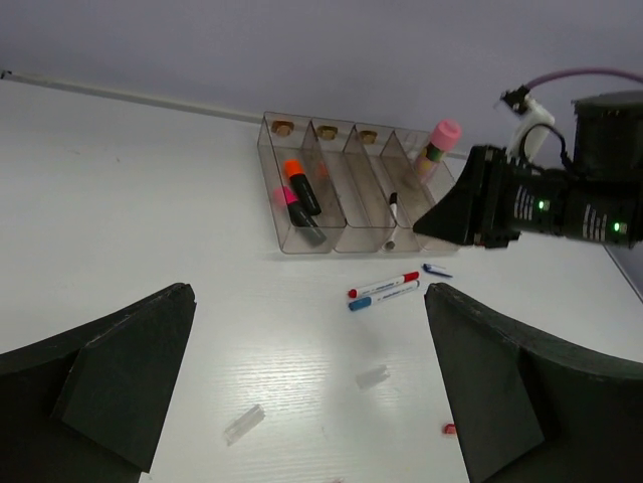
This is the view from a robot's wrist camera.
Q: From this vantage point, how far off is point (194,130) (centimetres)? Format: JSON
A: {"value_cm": 62.6}
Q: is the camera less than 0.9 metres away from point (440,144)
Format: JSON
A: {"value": true}
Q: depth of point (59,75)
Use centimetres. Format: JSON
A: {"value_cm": 61.2}
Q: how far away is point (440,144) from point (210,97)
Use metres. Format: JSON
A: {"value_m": 0.400}
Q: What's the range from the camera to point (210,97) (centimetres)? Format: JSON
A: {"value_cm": 68.0}
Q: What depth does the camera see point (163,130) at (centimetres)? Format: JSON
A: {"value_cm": 60.3}
